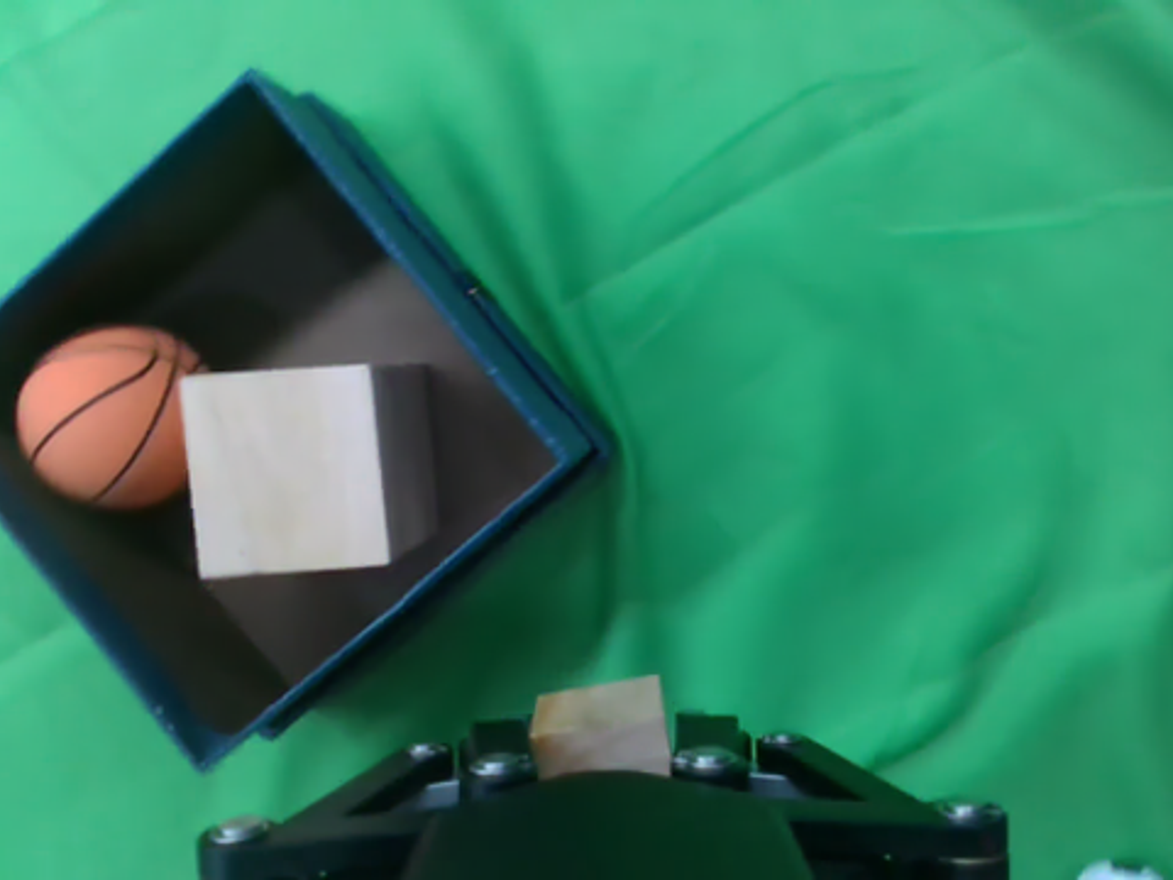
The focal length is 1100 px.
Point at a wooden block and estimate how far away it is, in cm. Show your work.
Pixel: (309, 438)
Endpoints: (192, 478), (431, 459)
Apparent size = √((431 − 192)² + (478 − 459)²) = 240 px
Real size ≈ 7.6 cm
Depth = focal length × real size ÷ apparent size = 1100 × 7.6 ÷ 240 = 34.8 cm
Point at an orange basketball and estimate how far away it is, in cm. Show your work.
Pixel: (103, 443)
Endpoints: (92, 502), (119, 329)
Apparent size = √((119 − 92)² + (502 − 329)²) = 175 px
Real size ≈ 5.5 cm
Depth = focal length × real size ÷ apparent size = 1100 × 5.5 ÷ 175 = 34.6 cm
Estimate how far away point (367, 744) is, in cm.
40.0
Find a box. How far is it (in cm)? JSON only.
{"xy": [260, 248], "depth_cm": 38.7}
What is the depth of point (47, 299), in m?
0.339
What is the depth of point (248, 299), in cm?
38.9
